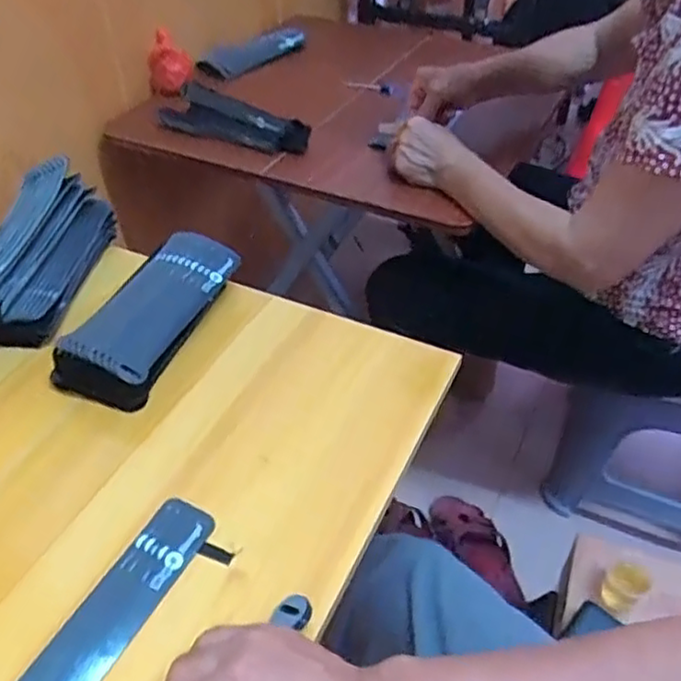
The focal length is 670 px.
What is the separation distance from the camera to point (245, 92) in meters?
1.117

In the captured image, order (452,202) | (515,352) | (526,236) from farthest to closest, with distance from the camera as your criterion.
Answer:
(515,352) > (452,202) > (526,236)

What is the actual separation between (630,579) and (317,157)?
2.078 feet

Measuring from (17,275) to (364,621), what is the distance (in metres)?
0.463

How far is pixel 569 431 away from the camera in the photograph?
0.998 m

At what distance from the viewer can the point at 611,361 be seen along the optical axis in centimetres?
84.5

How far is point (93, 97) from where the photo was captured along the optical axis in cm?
100.8

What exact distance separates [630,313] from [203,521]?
1.783ft

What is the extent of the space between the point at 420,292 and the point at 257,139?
0.297 meters

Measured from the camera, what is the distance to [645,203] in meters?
0.627

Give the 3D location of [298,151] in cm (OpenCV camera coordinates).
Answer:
(-5.5, -24.9, 88.6)

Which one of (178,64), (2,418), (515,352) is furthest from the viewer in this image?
(178,64)

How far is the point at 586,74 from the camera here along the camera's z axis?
36.49 inches

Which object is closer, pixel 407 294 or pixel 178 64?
pixel 407 294

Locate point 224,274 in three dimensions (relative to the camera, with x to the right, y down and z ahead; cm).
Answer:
(-12.0, -6.8, 69.2)

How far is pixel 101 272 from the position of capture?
0.762 m

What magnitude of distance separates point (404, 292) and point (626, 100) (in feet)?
1.165

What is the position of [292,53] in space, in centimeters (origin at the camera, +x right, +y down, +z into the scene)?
(-8.5, -50.2, 117.7)

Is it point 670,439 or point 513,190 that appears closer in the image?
point 513,190

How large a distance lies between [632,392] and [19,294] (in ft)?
2.401

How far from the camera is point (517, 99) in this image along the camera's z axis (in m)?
0.953

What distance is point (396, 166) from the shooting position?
827 mm

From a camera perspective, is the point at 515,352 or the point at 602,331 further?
the point at 515,352
